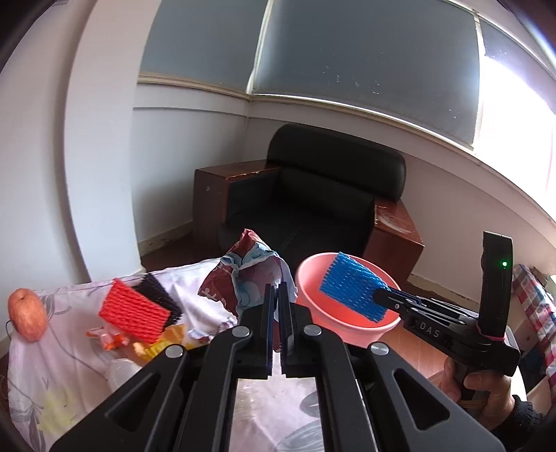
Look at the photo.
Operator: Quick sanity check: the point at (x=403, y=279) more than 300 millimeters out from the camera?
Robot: Yes
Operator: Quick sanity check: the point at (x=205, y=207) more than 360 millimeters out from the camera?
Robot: Yes
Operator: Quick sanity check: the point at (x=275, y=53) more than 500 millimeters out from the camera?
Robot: Yes
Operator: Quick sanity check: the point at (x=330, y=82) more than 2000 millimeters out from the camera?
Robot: No
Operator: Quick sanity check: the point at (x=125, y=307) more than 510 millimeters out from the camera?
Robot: No
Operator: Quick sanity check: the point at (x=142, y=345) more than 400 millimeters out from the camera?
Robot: No
